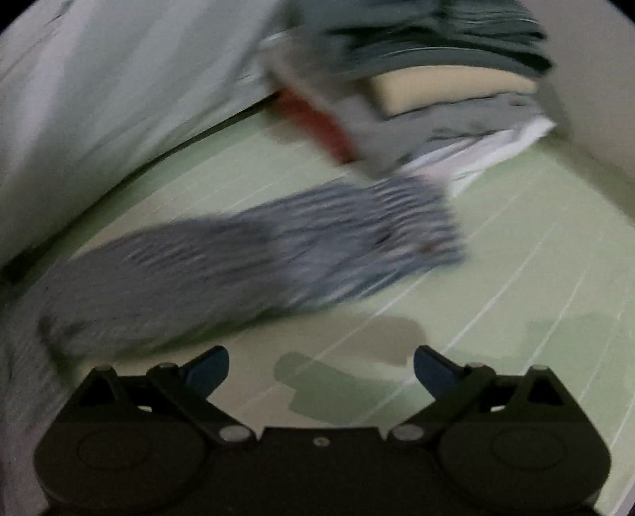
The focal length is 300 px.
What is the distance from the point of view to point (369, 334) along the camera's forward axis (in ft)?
0.635

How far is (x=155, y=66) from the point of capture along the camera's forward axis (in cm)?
24.7

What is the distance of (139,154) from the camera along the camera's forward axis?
1.094 ft

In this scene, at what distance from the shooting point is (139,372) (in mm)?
204

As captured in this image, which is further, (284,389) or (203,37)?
(203,37)

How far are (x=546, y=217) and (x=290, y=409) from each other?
11.08 inches

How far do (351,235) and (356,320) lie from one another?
6.7 centimetres

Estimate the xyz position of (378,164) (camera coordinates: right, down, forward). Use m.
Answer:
(0.049, -0.103, 0.255)

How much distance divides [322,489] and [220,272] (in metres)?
0.218

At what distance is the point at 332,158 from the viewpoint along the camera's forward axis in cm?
33.3

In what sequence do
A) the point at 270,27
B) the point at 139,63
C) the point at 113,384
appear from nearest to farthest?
the point at 113,384 → the point at 139,63 → the point at 270,27

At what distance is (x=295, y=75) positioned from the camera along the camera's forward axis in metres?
0.309

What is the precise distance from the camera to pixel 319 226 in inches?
9.39

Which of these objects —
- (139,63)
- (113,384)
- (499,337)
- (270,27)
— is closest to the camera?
(113,384)

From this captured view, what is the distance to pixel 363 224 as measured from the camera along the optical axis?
0.753 ft

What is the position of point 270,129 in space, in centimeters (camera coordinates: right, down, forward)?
(-8.7, -23.5, 42.5)

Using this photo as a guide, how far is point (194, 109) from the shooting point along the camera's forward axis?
337mm

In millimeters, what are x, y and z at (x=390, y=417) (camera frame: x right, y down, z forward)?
(39, 83, 158)

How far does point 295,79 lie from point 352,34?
168 millimetres

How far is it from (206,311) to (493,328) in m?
0.212

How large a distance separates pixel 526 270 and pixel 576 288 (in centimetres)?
5.2

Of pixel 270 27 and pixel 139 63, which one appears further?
pixel 270 27

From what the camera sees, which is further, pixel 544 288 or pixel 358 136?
pixel 358 136
